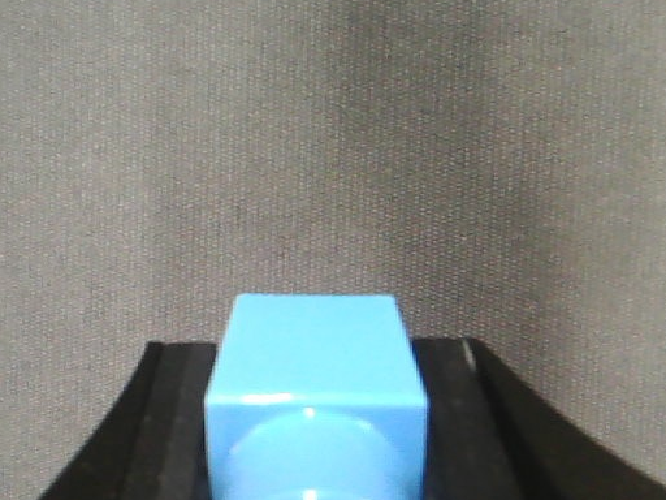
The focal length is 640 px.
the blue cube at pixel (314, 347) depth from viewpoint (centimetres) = 9.4
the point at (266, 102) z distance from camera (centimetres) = 22.8
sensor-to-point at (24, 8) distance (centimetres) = 23.2
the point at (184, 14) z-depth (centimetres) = 22.8
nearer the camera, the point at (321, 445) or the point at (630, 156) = point at (321, 445)
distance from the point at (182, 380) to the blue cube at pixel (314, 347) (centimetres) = 2.2
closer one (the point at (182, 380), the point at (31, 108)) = point at (182, 380)
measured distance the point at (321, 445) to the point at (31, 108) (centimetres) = 20.6
